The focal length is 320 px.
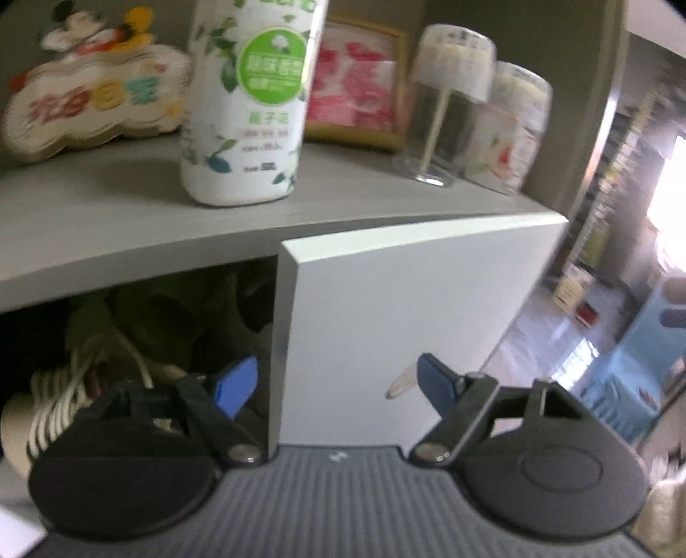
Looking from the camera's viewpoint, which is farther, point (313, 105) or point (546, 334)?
point (546, 334)

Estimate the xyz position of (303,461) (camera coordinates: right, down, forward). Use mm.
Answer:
(-8, 36, 58)

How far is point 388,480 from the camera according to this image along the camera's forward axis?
0.052 m

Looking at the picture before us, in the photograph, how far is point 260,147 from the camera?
150mm

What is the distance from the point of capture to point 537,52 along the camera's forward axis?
0.279 meters

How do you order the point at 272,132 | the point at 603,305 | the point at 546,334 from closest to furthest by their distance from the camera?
1. the point at 272,132
2. the point at 546,334
3. the point at 603,305

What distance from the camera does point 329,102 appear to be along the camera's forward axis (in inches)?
12.17

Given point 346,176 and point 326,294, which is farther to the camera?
point 346,176

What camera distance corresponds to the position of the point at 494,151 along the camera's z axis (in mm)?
297

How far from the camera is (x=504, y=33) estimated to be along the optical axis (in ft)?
0.994

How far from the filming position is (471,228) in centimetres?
21.0

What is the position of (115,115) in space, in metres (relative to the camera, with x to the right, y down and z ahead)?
(-0.228, -0.170, 0.225)

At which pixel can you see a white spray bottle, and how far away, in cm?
(249, 107), 13.4 cm

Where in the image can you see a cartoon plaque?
(89, 99)

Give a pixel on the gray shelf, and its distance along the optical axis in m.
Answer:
(106, 223), 0.130 m

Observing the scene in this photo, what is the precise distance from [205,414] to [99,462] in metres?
0.033

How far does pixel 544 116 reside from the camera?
10.91 inches

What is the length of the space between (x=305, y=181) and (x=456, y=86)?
16.1 centimetres

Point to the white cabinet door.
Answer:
(385, 308)

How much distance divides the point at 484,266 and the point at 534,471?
21.9 cm

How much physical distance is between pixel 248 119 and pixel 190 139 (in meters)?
0.035
